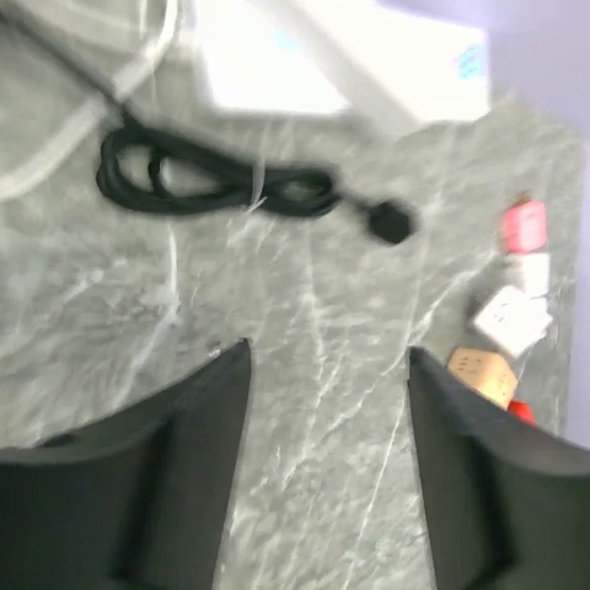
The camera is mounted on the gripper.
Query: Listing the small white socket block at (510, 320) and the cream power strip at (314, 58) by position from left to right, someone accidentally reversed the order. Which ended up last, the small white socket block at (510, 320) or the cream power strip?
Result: the cream power strip
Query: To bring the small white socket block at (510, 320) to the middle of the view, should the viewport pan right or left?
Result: right
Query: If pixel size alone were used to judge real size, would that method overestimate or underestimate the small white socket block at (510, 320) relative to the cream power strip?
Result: underestimate
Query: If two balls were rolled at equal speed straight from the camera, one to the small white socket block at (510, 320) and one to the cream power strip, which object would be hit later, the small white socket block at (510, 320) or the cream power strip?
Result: the small white socket block
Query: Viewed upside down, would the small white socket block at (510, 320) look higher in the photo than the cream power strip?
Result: yes
